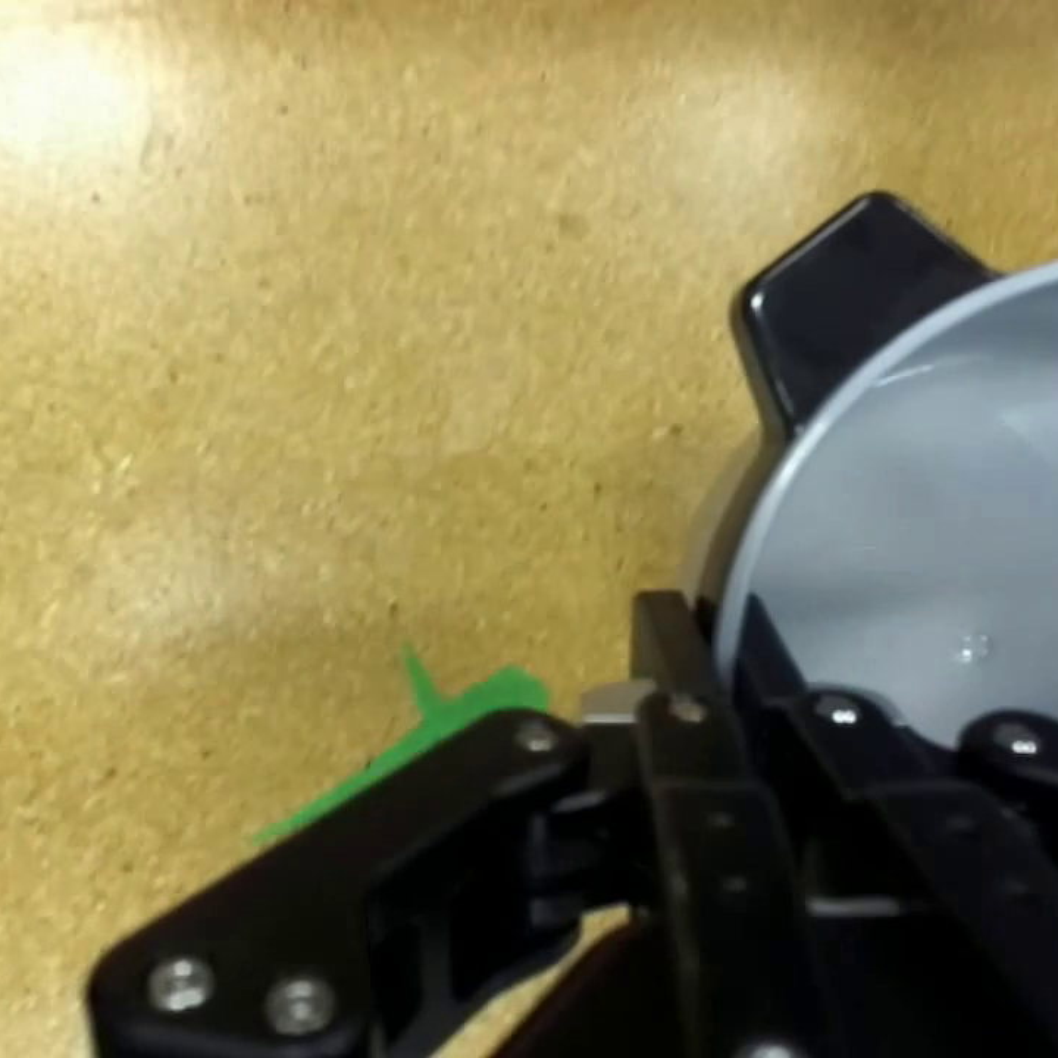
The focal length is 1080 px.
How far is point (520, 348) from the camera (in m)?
0.285
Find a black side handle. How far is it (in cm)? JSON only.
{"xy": [873, 269], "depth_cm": 16.6}
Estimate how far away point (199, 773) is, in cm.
25.6
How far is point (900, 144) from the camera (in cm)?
31.8
